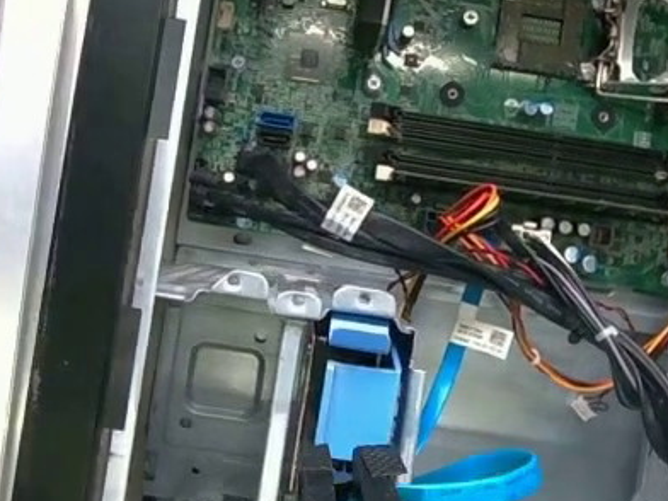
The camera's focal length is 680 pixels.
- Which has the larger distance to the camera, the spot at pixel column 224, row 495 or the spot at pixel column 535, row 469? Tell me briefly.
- The spot at pixel column 224, row 495, by depth.
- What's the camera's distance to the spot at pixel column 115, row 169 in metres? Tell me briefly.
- The spot at pixel column 115, row 169 sits about 0.167 m away.
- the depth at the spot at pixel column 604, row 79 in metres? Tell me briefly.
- Maybe 0.329 m.
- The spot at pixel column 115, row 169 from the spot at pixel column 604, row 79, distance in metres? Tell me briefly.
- Close to 0.255 m.
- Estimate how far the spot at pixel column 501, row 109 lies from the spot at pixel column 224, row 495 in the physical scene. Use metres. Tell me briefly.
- Best guess: 0.235 m.
